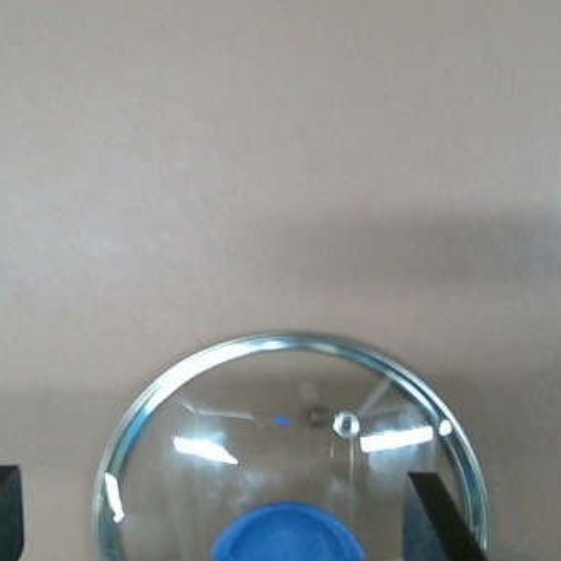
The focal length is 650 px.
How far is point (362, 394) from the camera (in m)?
0.28
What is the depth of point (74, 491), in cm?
28.9
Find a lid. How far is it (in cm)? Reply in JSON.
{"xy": [252, 481], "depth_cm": 28.5}
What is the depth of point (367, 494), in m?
0.28
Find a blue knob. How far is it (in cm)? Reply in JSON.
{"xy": [288, 558], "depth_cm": 23.1}
